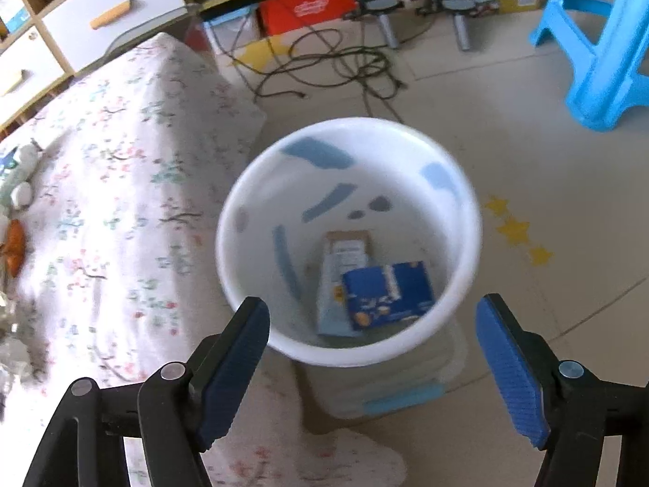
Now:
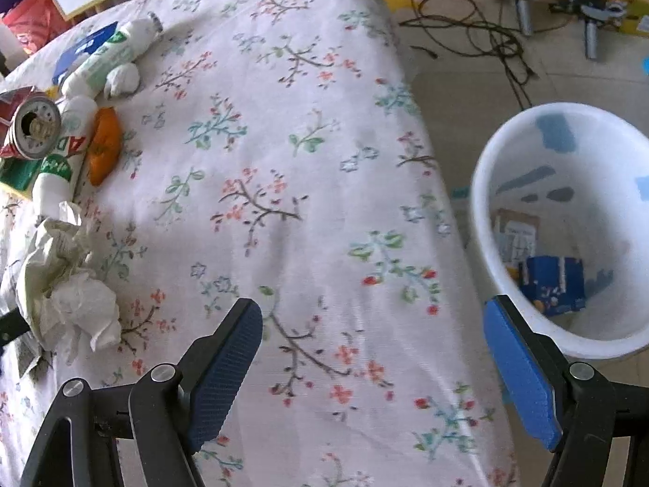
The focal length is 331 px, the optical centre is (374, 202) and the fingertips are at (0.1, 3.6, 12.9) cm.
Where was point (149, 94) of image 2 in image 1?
[37, 204]
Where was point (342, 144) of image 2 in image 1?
[127, 219]
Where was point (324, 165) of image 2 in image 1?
[118, 238]
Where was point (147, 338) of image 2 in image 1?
[45, 372]
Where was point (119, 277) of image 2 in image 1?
[30, 336]
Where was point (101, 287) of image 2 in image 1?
[19, 343]
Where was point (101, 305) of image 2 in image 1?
[19, 355]
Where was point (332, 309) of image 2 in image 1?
[121, 337]
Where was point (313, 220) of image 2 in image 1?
[111, 278]
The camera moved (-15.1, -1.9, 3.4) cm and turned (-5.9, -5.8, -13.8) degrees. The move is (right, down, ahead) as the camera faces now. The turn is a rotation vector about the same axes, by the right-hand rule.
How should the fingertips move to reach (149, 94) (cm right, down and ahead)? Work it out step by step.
Same point in image 1: (37, 204)
Lens distortion: too large to triangulate
Estimated depth ~ 22.5 cm
Right of the camera ~ -19.3 cm
Down from the camera ~ -9.2 cm
Offset = (right, down, depth) - fingertips = (-19.3, -9.2, 22.5) - (0.1, 3.6, 12.9) = (-19.4, -12.8, 9.6) cm
Is that point where the fingertips would close? no
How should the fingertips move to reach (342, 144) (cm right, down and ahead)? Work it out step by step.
Same point in image 1: (127, 219)
Lens distortion: too large to triangulate
Estimated depth ~ 19.4 cm
Right of the camera = (x - centre x) * depth / focal length = (342 - 374) * 19.4 / 331 = -1.9 cm
Down from the camera = (y - centre y) * depth / focal length = (144 - 202) * 19.4 / 331 = -3.4 cm
Offset = (right, down, depth) - fingertips = (-1.9, -3.4, 19.4) - (0.1, 3.6, 12.9) = (-2.0, -7.0, 6.5) cm
Is that point where the fingertips would close? no
